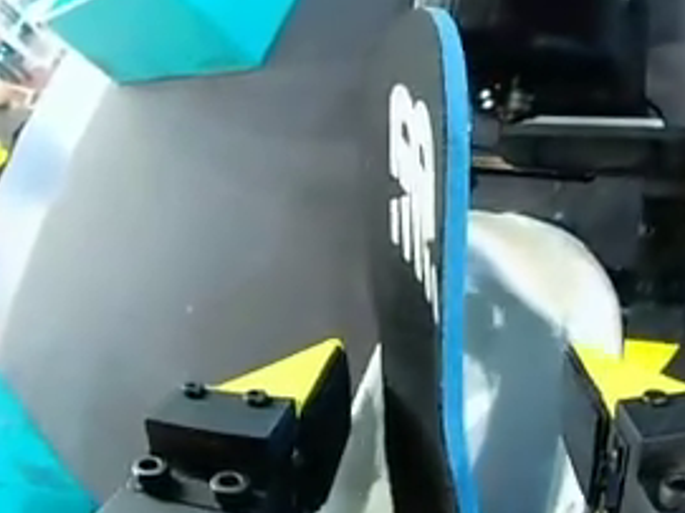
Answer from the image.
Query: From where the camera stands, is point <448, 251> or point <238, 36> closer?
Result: point <448, 251>
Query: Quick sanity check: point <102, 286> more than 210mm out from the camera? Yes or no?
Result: Yes.
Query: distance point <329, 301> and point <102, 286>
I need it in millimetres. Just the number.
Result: 270
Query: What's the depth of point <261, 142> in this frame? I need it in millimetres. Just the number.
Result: 412
